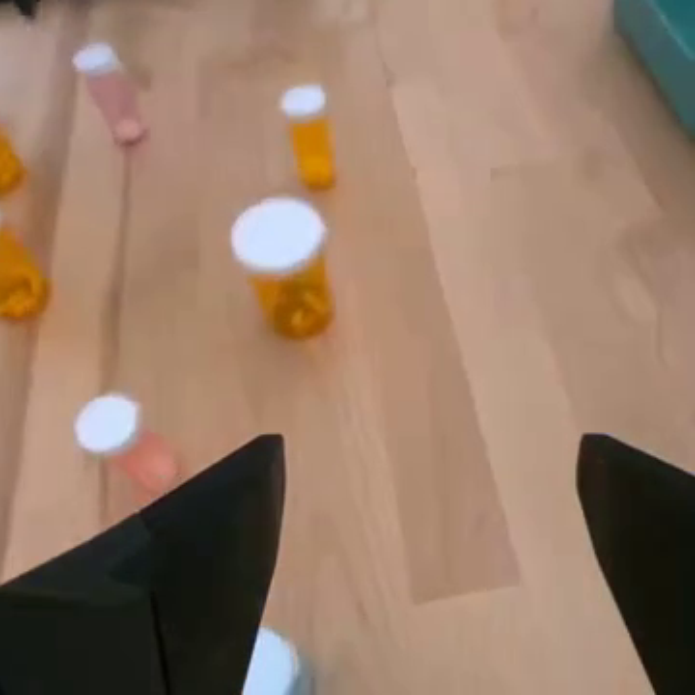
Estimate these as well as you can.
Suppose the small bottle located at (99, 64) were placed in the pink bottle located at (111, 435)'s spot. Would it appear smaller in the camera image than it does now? no
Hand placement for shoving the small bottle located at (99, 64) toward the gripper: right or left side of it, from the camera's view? left
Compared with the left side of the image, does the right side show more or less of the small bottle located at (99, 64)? less
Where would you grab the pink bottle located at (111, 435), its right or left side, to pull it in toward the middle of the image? right
